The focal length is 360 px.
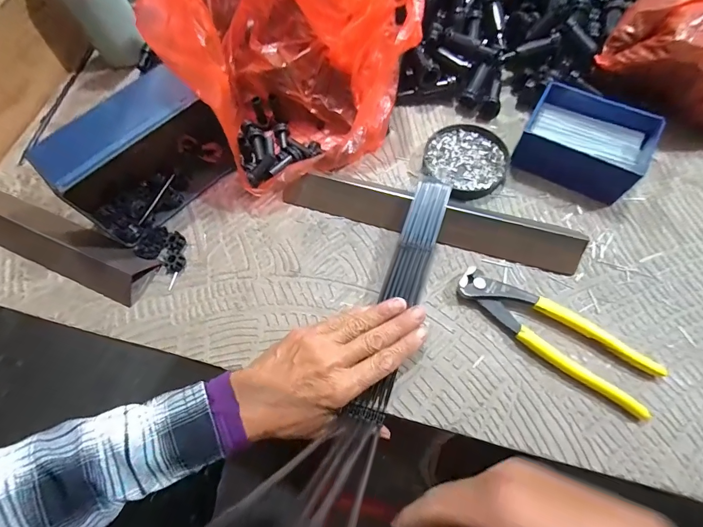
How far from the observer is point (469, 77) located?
1.331 ft

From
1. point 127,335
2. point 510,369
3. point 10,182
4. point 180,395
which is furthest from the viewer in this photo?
point 10,182

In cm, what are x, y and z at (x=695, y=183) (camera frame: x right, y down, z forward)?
(35.0, -8.1, 36.5)

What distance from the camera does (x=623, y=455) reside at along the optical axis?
26.3 centimetres

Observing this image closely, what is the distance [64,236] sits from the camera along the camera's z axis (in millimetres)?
337

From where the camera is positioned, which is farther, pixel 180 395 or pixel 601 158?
pixel 601 158

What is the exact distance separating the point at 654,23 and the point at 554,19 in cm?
9.2

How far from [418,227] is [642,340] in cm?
20.8

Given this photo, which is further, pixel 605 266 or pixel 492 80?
pixel 492 80

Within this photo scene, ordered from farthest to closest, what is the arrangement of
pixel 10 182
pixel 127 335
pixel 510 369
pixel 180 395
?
pixel 10 182, pixel 127 335, pixel 510 369, pixel 180 395

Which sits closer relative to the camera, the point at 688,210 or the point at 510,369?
the point at 510,369

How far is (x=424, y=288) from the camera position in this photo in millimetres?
327

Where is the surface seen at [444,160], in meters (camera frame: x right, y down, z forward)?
(0.098, -0.108, 0.378)

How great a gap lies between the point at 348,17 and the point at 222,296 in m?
0.289

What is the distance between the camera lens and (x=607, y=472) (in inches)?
10.29

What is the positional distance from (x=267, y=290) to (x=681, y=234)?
39.4cm

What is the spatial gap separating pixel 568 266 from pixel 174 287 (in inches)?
14.28

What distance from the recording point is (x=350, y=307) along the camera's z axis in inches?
12.60

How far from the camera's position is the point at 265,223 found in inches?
14.40

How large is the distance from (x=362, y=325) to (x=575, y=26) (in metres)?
0.403

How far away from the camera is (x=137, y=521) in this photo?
898 mm

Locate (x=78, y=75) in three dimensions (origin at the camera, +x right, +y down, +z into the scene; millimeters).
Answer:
(-360, -248, 473)

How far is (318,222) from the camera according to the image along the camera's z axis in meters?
0.359
